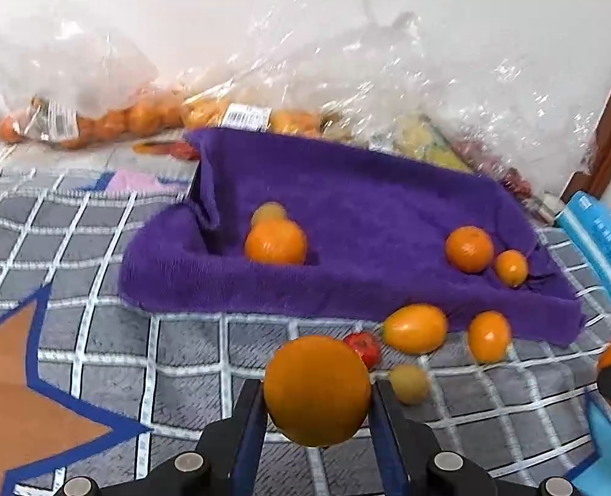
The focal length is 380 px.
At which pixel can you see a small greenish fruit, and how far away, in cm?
[409,384], 19.2 cm

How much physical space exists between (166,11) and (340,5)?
22.1 cm

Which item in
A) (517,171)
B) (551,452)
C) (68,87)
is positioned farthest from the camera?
(517,171)

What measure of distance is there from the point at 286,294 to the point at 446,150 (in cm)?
32.1

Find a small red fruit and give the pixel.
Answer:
(363, 349)

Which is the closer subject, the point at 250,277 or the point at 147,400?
the point at 147,400

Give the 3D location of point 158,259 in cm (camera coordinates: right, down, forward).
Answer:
(-8.3, 0.5, 20.1)

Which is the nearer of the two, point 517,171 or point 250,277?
point 250,277

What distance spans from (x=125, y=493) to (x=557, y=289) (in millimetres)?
355

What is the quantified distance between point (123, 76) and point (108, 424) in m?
0.314

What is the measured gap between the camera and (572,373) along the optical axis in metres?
0.233

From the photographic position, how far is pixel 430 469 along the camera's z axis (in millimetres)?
66

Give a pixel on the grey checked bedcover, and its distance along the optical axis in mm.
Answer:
[79,336], 179 mm

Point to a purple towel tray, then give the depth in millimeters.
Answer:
(385, 213), 352 millimeters

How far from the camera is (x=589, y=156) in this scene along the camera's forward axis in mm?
462

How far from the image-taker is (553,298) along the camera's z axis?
0.830 feet

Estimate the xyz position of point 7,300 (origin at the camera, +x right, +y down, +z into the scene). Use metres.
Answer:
(-0.194, 0.027, 0.186)

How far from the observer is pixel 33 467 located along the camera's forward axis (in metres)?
0.118

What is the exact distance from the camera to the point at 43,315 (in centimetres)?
18.5

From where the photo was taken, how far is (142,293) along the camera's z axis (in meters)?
0.204

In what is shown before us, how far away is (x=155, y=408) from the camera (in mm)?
161
